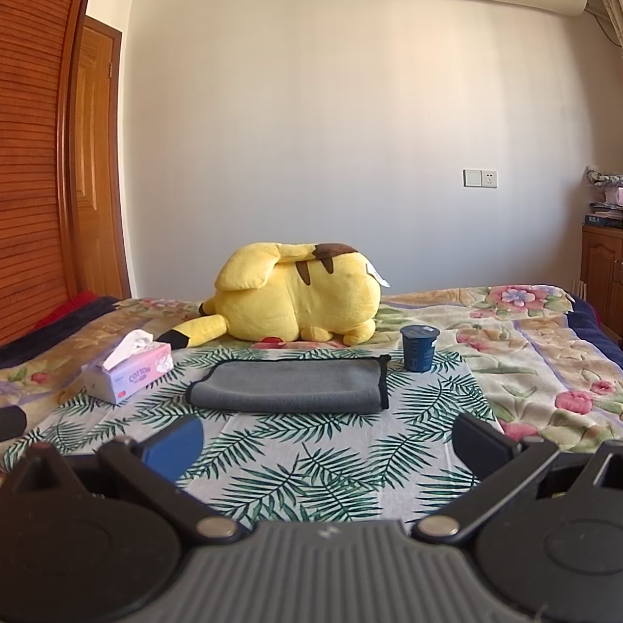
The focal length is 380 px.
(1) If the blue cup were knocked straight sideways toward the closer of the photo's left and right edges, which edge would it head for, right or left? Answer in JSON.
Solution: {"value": "right"}
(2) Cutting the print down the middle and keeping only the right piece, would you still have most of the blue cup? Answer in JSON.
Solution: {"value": "yes"}
